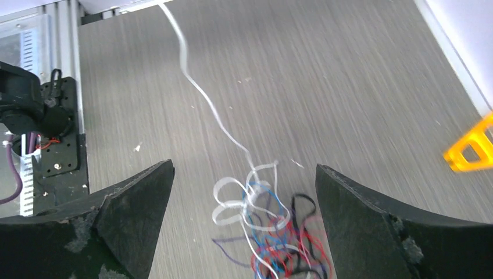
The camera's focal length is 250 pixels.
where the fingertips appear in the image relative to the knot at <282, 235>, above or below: above
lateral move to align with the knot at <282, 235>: right by 5.8 centimeters
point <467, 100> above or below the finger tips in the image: above
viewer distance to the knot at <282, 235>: 40.6 centimeters
